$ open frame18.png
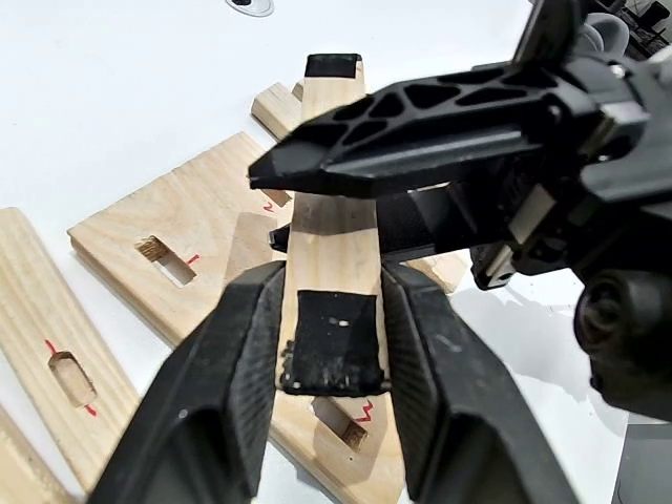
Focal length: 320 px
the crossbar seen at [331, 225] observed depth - 10.2 centimetres
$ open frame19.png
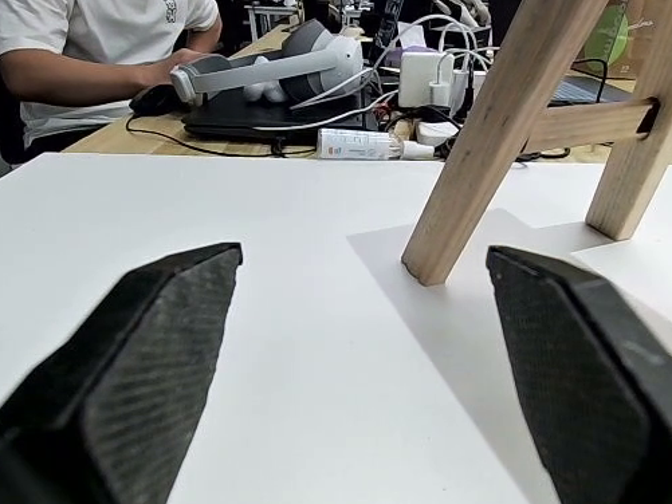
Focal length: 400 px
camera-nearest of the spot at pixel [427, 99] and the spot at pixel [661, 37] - The spot at pixel [661, 37]
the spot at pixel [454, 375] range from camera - 21.5 centimetres
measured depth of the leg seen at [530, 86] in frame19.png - 19.6 centimetres
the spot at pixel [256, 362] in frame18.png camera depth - 6.7 centimetres
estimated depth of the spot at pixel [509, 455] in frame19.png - 17.8 centimetres
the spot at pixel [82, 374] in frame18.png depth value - 16.2 centimetres
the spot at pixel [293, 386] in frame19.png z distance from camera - 21.2 centimetres
